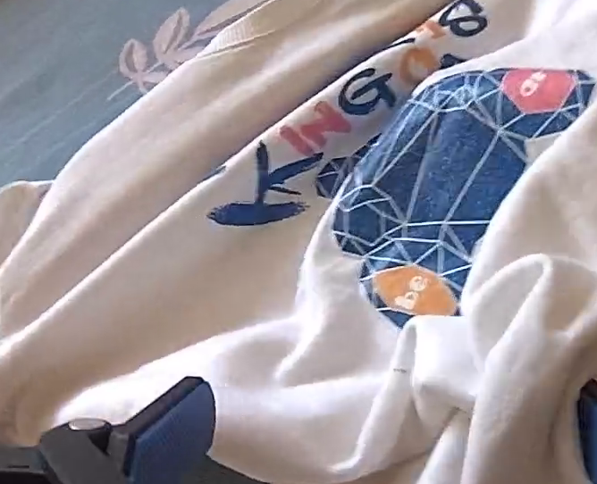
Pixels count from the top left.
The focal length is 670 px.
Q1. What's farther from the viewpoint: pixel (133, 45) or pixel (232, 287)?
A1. pixel (133, 45)

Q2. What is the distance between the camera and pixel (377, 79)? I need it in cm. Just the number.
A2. 27.5

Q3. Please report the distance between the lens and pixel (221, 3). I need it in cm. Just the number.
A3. 38.2

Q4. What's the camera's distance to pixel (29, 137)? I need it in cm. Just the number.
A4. 37.5

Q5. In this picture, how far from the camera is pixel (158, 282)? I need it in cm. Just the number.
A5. 25.7

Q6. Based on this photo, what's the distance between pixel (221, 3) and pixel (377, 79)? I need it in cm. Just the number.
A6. 15.3

